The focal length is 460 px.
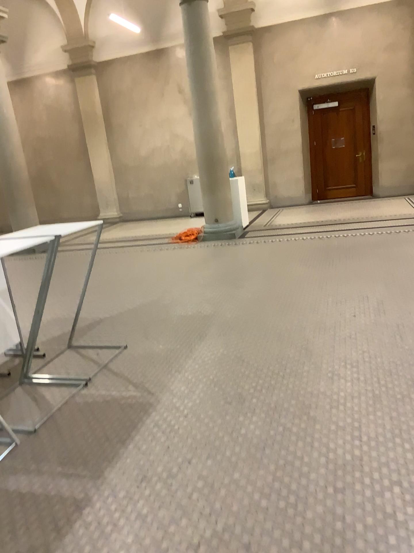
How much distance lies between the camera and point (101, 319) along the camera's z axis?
182 inches

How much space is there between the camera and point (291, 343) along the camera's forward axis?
356cm

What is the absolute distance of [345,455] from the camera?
2.22 meters

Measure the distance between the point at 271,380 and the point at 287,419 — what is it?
463 millimetres

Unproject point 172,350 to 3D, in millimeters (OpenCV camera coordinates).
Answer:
(-270, 639, 3707)

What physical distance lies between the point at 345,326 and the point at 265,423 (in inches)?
58.3

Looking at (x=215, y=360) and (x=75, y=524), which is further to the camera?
(x=215, y=360)

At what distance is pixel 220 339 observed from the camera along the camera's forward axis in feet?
12.5

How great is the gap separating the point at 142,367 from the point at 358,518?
1.94 m

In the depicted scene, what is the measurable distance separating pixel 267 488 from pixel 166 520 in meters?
0.47

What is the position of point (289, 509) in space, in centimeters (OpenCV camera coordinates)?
(35, 101, 194)

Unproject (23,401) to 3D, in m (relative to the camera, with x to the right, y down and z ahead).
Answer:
(-1.26, 0.91, 3.18)

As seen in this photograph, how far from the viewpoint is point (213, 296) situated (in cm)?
489

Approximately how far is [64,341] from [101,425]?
1617mm

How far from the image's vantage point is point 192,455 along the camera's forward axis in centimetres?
237

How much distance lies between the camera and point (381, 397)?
8.77 ft

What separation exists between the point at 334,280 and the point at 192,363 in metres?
2.15

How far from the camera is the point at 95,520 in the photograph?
2.00 metres

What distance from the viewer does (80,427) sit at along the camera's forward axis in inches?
108
